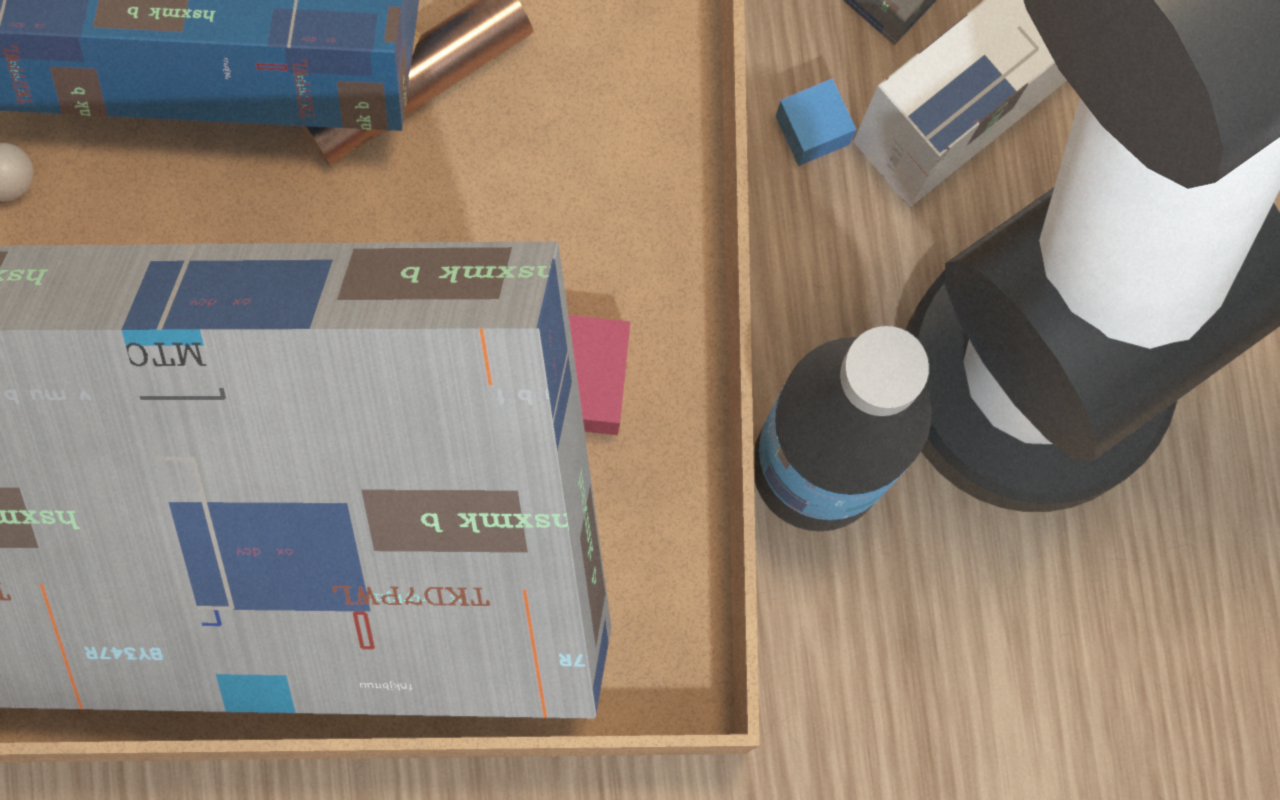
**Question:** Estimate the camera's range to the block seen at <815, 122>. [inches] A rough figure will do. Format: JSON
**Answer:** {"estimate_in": 47}

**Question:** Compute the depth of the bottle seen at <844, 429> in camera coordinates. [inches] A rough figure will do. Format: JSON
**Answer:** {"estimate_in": 40}

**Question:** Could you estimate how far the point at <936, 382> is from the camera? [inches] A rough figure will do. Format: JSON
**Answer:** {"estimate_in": 46}

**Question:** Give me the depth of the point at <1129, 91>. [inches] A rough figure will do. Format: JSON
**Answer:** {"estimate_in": 29}

